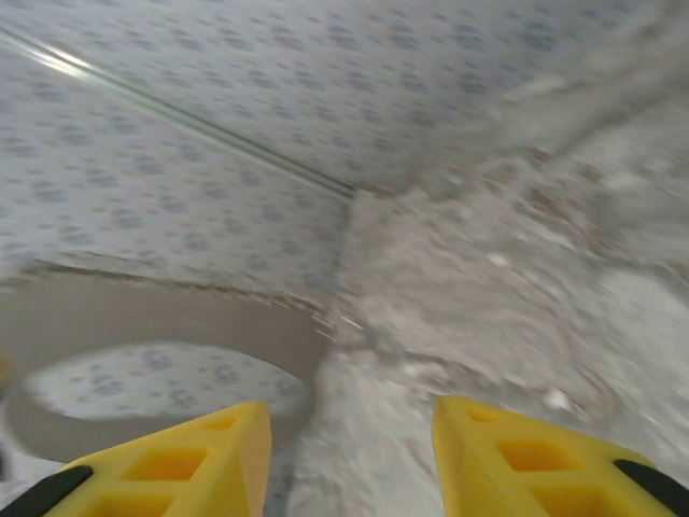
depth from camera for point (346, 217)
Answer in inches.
It's about 40.0 inches away.
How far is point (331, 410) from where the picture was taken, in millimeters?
743 millimeters.
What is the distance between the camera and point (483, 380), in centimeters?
Maybe 47.4 centimeters.
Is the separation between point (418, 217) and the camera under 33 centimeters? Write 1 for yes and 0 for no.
0
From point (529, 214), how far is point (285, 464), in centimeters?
That's roughly 67.3 centimeters.
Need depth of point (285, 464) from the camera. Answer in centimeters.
Its depth is about 84.3 centimeters.
